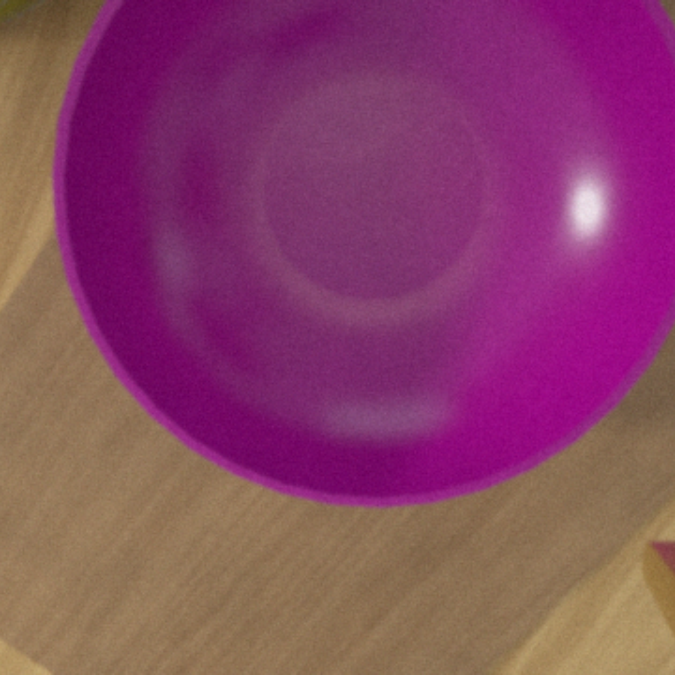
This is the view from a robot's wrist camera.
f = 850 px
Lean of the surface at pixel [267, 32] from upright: 58 deg
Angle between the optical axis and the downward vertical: 18 deg
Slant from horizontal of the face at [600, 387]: 75 deg
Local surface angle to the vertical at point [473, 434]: 29 deg
